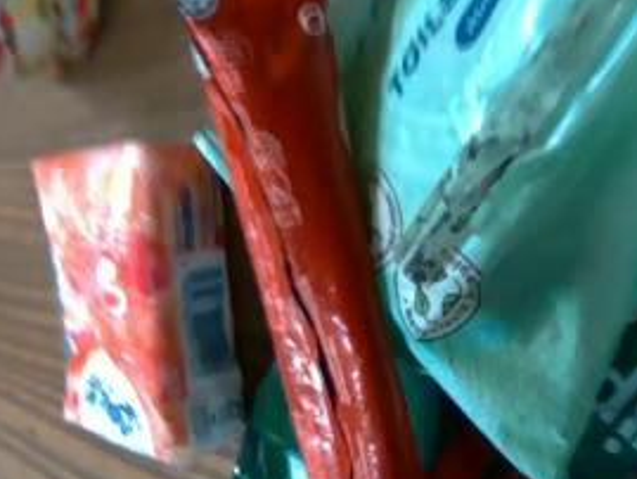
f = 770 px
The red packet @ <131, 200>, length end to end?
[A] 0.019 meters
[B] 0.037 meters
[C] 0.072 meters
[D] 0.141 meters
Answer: C
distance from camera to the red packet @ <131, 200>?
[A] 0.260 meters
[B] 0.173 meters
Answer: B
